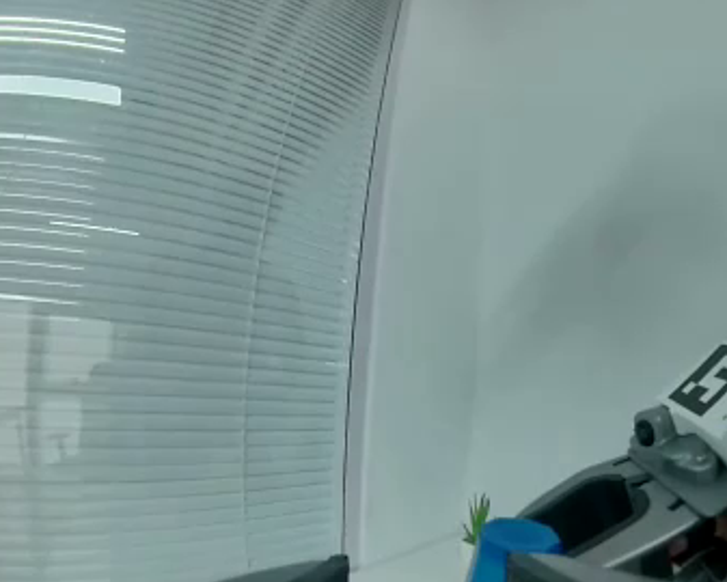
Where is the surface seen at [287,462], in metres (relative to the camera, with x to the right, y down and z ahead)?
(-0.125, 0.255, 0.452)

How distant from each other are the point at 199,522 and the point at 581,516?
475 mm

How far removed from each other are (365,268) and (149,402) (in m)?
0.384

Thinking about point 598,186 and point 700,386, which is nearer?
point 700,386

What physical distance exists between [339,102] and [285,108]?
11.5cm

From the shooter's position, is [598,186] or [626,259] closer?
[626,259]

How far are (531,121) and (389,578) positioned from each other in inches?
39.37

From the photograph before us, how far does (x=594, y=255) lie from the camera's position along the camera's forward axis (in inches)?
20.02

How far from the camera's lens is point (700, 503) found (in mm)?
80

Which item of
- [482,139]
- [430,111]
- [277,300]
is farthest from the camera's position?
[482,139]

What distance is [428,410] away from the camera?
57.7 centimetres

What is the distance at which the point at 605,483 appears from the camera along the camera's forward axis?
14.8 centimetres

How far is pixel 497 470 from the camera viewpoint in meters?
0.542

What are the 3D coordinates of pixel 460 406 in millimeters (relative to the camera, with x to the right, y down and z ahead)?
(200, 234, 621)

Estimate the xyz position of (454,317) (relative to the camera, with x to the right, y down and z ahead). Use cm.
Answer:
(18.6, 5.1, 65.9)

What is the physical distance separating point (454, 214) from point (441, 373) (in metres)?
0.352

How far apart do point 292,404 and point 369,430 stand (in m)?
0.137

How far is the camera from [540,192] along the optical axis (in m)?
0.644

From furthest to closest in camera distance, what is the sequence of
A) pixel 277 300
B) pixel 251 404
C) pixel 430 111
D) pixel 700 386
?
pixel 430 111 → pixel 277 300 → pixel 251 404 → pixel 700 386

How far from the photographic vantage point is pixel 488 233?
741 mm

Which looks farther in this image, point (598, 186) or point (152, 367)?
point (598, 186)

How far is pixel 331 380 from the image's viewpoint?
520mm

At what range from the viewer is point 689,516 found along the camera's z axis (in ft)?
0.260
